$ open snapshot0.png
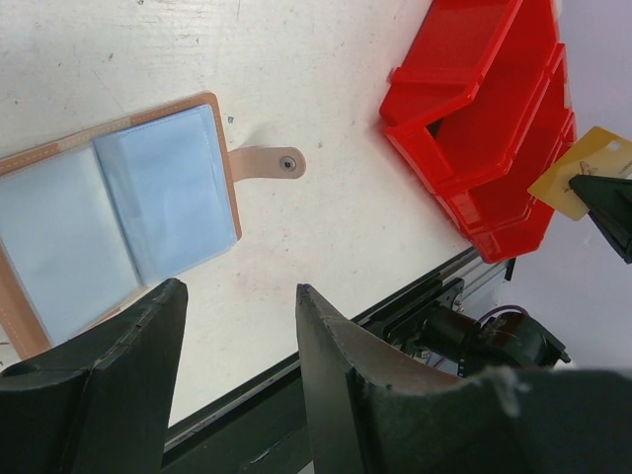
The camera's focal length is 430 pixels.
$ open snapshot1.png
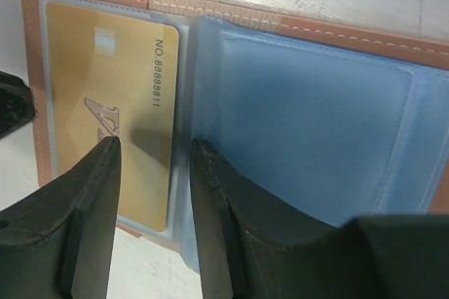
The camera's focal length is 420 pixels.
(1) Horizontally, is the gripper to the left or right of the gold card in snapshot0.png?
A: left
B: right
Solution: A
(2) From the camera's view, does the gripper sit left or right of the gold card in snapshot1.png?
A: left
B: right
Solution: B
